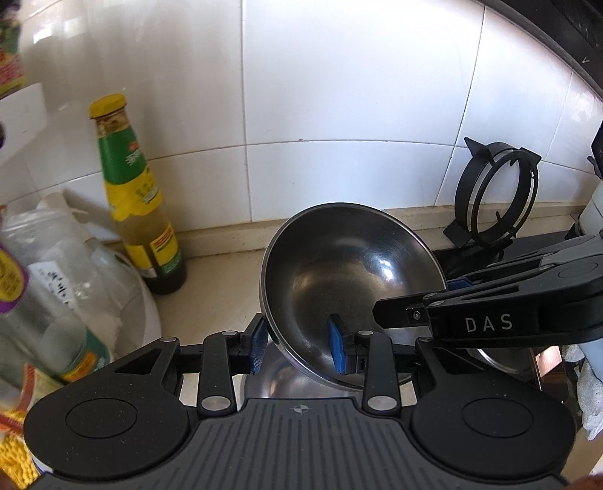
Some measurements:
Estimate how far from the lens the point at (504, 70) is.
About 11.2 in
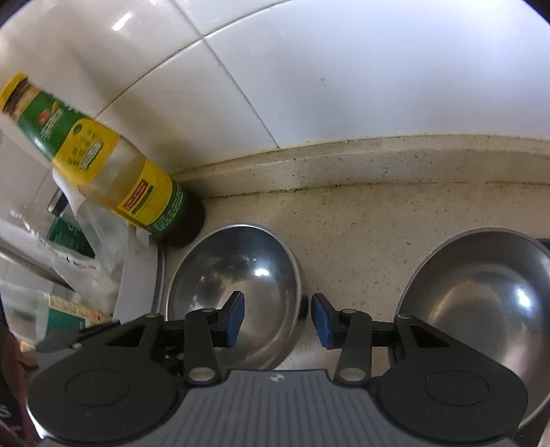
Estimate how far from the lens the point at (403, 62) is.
About 4.6 in
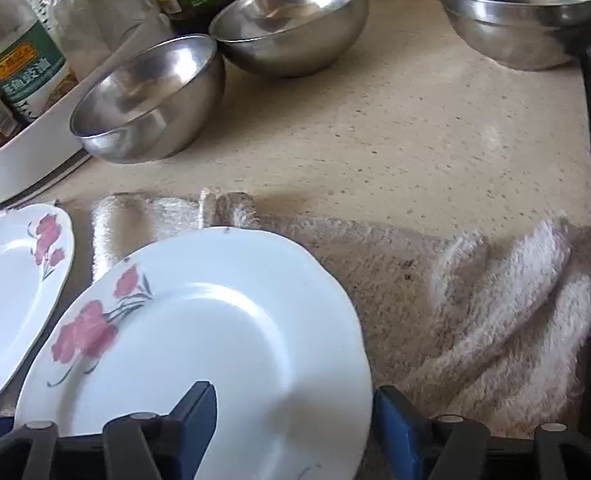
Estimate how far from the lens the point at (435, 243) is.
About 8.0 in
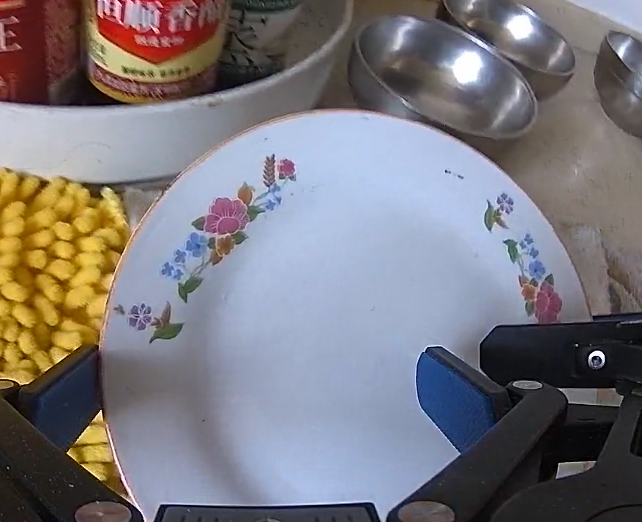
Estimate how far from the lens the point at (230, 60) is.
About 10.3 in
